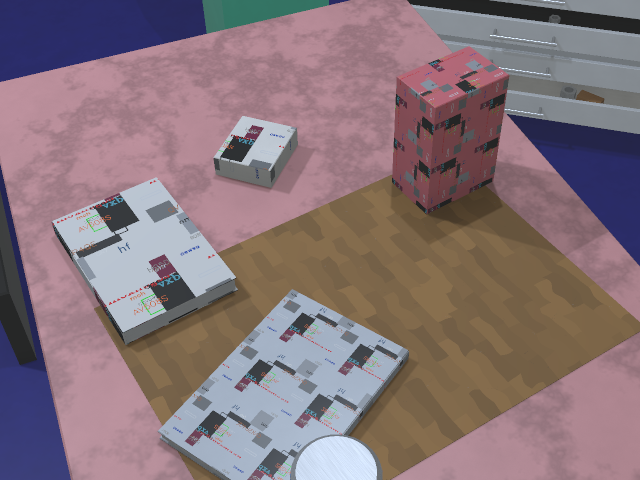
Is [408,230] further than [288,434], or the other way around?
[408,230]

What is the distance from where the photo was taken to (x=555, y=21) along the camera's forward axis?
94.34 inches

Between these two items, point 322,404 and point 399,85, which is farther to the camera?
point 399,85

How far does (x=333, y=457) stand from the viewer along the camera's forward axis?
2.142 feet

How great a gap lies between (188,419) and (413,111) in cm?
38.1

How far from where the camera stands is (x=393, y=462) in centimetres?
78.6

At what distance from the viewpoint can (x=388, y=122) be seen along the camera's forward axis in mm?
1112

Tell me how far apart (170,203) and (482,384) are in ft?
1.277

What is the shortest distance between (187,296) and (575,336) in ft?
1.248

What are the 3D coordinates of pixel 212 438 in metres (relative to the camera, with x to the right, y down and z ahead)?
(-0.094, 0.173, 0.793)

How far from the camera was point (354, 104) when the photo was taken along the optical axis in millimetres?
1139

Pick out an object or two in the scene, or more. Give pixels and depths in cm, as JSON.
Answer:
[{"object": "book", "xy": [143, 259], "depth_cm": 93.4}]

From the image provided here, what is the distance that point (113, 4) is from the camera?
10.044 feet

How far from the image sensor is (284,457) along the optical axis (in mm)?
778

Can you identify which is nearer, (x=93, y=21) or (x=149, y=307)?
(x=149, y=307)

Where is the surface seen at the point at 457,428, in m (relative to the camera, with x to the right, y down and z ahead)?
(0.122, 0.168, 0.808)

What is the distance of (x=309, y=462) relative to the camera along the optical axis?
650mm

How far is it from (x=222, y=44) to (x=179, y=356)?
0.527 metres
